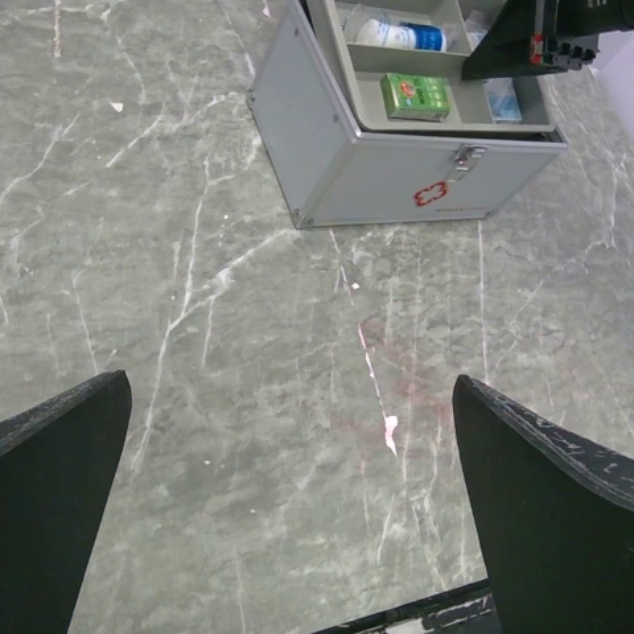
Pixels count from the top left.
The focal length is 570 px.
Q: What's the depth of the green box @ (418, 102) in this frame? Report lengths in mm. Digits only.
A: 480
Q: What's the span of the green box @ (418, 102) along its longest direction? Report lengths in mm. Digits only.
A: 58
